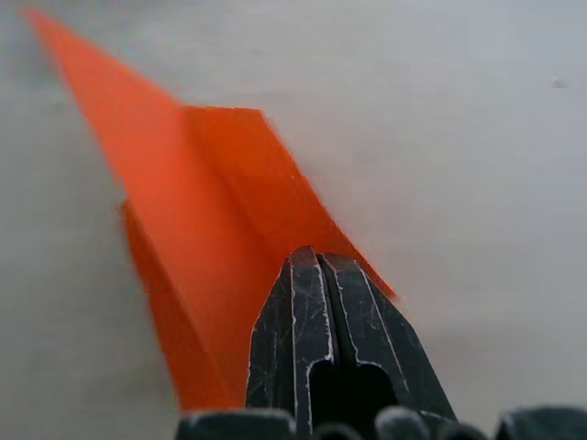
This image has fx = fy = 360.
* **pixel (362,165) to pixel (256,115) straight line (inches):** 1.8
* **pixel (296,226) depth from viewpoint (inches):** 4.5
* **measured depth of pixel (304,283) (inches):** 2.8
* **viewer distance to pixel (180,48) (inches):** 6.1
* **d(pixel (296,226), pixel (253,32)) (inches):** 3.9
